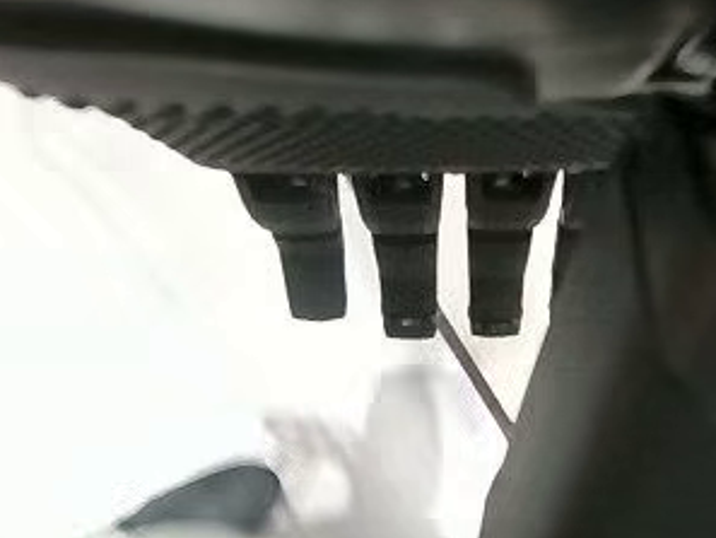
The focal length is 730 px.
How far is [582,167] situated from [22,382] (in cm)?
58.2

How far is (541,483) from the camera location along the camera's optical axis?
67 mm

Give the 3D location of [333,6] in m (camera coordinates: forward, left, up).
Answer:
(0.054, 0.001, 0.017)

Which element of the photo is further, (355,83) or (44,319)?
(44,319)

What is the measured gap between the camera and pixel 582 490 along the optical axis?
0.06 m

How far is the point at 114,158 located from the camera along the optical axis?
642 millimetres

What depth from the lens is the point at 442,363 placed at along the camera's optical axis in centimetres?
60.9

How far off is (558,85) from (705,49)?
0.01 meters

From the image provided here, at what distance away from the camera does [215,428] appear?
1.908 feet

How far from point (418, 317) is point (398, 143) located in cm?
10.3

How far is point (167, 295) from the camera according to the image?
61.3 centimetres

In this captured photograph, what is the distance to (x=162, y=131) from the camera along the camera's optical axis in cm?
7.9

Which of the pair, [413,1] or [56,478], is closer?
[413,1]

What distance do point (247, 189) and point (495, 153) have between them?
5.1 cm

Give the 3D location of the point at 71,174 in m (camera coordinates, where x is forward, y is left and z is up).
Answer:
(0.636, 0.216, 0.066)

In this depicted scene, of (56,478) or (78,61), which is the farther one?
(56,478)

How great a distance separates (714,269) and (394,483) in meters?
0.55

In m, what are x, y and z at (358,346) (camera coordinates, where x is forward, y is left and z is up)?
(0.610, 0.001, -0.065)

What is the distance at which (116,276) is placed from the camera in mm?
614

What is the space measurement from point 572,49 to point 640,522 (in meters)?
0.04

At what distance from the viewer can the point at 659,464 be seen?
55 mm
